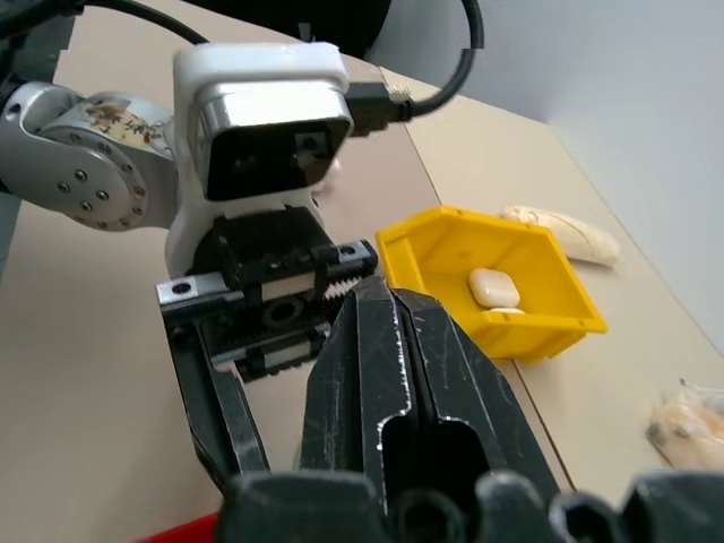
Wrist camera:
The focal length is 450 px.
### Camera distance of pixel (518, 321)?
Its depth is about 332 millimeters.

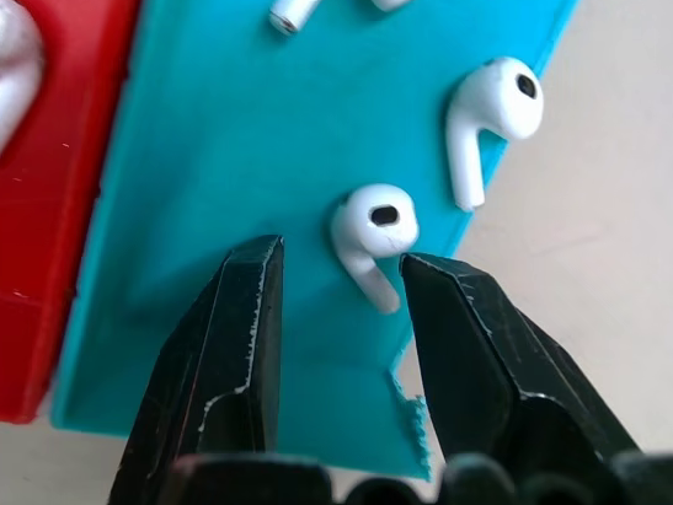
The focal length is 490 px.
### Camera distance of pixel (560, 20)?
Its depth is about 98 millimeters.

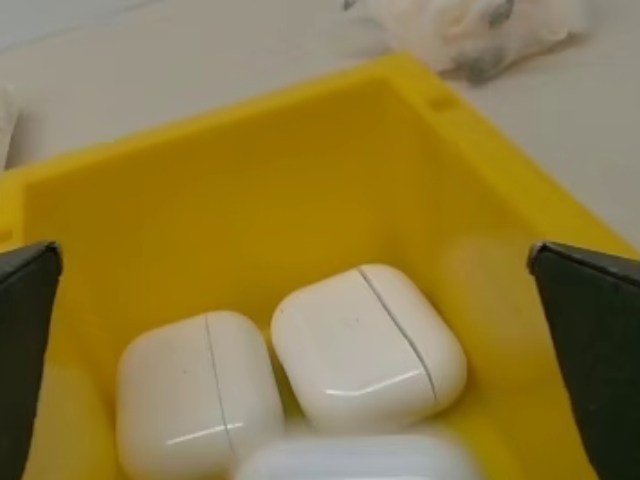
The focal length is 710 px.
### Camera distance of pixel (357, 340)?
Its depth is about 190 millimeters.

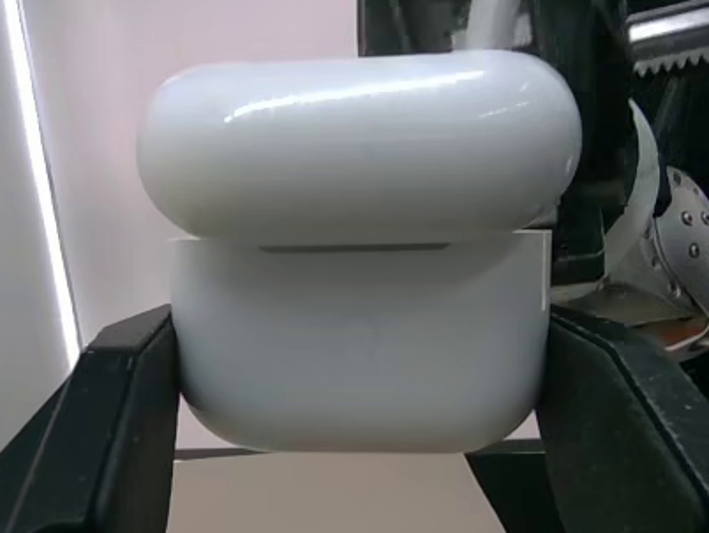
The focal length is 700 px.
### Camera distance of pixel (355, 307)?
Its depth is about 88 millimeters.

